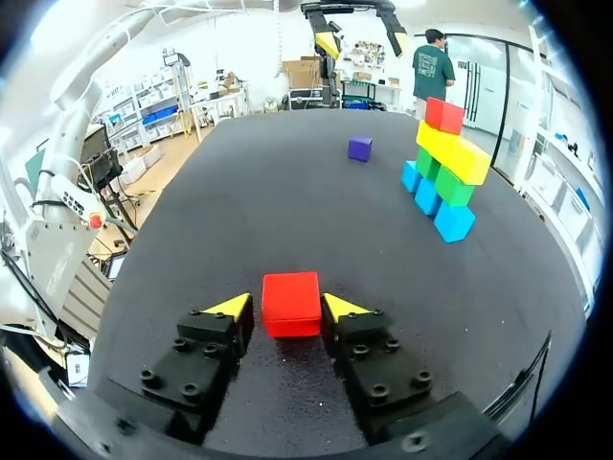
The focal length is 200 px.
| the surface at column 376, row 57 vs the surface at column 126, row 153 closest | surface at column 126, row 153 |
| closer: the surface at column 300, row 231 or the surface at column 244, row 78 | surface at column 300, row 231 |
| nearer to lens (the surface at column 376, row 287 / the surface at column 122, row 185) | surface at column 376, row 287 |
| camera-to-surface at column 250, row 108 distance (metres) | 3.53 |
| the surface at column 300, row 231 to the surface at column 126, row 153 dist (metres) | 3.93 |
